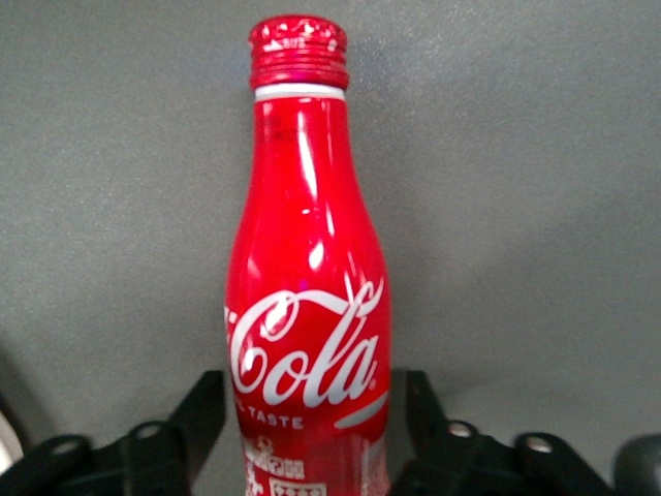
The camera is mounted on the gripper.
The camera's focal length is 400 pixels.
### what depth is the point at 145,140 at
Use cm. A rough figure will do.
14

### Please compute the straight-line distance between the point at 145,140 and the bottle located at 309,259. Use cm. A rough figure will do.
9

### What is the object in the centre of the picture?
It is a red Coca-Cola bottle with a red screw cap.

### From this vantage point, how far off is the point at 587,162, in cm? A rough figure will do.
15

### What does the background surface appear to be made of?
Smooth grey plastic or painted metal

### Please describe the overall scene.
A glossy red Coca-Cola bottle with white lettering stands out against a plain grey surface. Two black gripper fingers with visible metal fasteners reach in from the lower left and lower right, one on either side of it. Part of a pale, rounded object is also visible at the lower left edge.

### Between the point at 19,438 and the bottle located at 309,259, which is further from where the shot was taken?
point at 19,438

